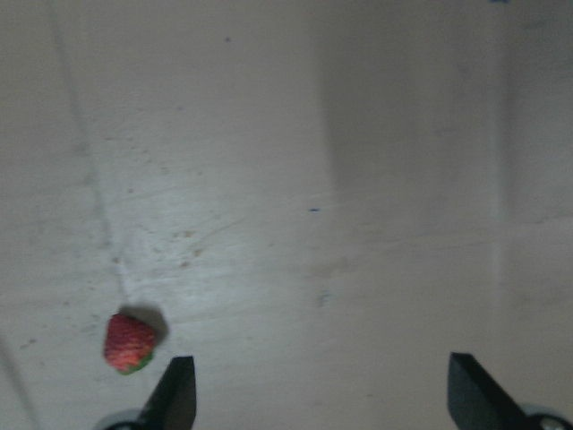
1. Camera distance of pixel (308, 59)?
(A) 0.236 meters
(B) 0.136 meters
A
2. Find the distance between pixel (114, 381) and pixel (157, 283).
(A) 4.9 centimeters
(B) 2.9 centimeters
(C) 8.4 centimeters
C
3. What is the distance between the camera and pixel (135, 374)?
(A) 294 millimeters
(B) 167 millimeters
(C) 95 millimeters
A
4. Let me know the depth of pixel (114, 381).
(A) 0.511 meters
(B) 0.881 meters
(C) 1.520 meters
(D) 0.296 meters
D
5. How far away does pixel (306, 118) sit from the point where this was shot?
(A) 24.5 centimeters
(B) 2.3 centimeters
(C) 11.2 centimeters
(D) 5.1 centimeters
A
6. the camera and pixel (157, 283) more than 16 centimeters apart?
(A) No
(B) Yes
B
